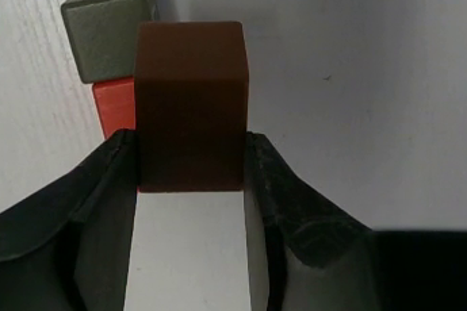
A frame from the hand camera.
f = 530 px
If this shot were displayed mirrored, like a selfie preview, is the grey-brown block located at (104, 15) on the right or left of the brown block located at (191, 65)?
right
If I put my fingers on the left side of the grey-brown block located at (104, 15), from the camera's view, are they between the grey-brown block located at (104, 15) and the brown block located at (191, 65)?
no
